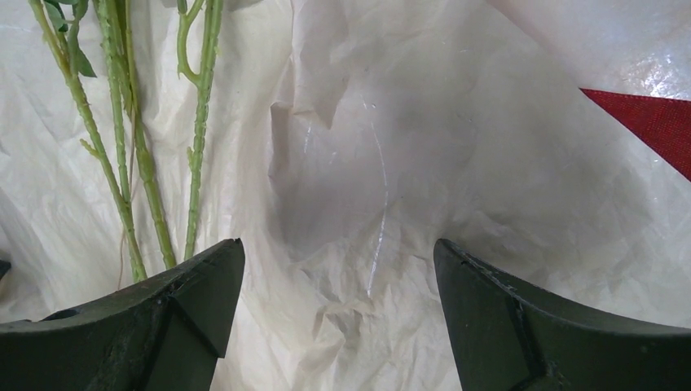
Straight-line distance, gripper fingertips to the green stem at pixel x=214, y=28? About 13.1 cm.
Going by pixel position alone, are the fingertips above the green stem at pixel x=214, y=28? No.
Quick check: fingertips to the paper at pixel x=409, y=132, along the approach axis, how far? About 3.5 cm.
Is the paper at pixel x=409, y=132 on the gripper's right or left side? Right.
